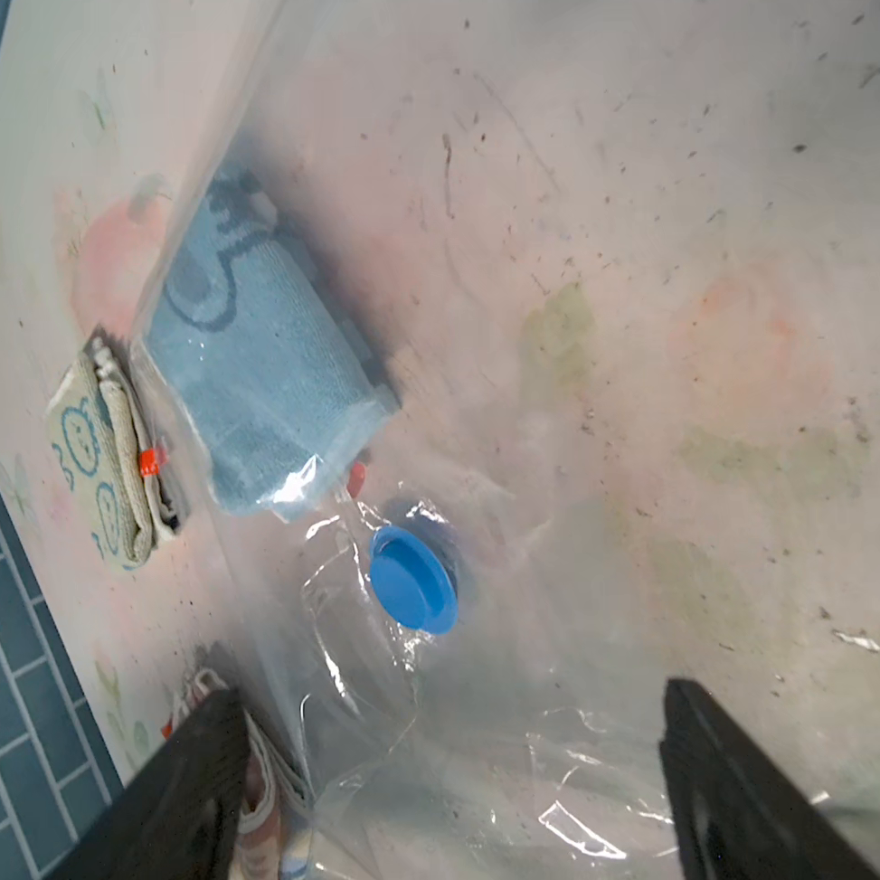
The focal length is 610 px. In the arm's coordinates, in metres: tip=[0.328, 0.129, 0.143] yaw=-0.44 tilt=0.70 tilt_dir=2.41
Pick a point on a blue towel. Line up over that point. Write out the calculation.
Blue towel: pixel (251, 352)
Where the gripper would land: (705, 438)
Error right in the picture ≈ -0.183 m
Error up in the picture ≈ 0.003 m
Picture right, in the arm's axes = (cos(yaw), sin(yaw)) = (cos(-0.44), sin(-0.44)) = (0.905, -0.426)
Picture up, in the arm's axes = (-sin(yaw), cos(yaw)) = (0.426, 0.905)
Move = error right * picture right + error up * picture up = -0.183 * (0.905, -0.426) + 0.003 * (0.426, 0.905) = (-0.164, 0.081) m
Target = tip + move = (0.328, 0.129) + (-0.164, 0.081) = (0.164, 0.210) m
Length of the move = sqrt((-0.164)^2 + 0.081^2) = 0.183 m
Lined up already (within 0.02 m)? 0.183 >= 0.02, so no
